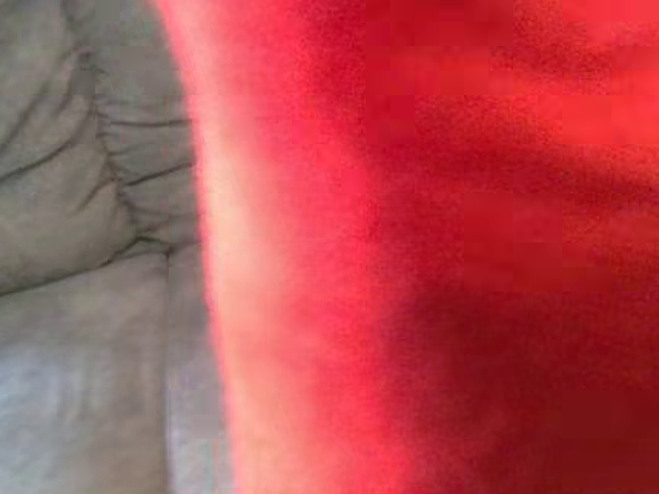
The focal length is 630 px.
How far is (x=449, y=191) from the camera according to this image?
54 millimetres

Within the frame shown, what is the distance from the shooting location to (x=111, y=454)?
1.692 ft

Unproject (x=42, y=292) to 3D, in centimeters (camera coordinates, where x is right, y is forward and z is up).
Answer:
(-32.0, 72.3, -5.1)

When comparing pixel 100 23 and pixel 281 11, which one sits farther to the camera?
pixel 100 23

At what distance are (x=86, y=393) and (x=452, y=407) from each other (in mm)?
579

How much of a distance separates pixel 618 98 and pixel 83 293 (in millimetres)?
724

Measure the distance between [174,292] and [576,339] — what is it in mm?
672

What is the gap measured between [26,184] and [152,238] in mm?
146

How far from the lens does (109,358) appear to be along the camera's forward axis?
0.610 metres

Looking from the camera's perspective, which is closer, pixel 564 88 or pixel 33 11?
pixel 564 88

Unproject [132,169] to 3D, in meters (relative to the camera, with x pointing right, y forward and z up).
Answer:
(-0.227, 0.749, 0.089)

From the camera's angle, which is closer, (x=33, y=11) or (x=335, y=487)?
(x=335, y=487)

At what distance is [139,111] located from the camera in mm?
730

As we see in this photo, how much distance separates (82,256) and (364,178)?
0.755 meters

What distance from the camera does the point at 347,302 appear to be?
5.5 centimetres

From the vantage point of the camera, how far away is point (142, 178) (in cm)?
75.2

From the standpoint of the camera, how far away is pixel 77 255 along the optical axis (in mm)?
749

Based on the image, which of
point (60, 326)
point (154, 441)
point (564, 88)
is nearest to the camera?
point (564, 88)

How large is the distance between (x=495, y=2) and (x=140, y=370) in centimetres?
59.0

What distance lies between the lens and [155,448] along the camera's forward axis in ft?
1.709

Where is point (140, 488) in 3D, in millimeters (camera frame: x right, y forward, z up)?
(-146, 491, -187)

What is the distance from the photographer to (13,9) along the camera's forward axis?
2.291 ft

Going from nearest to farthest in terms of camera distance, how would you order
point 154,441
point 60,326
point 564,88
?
point 564,88 → point 154,441 → point 60,326
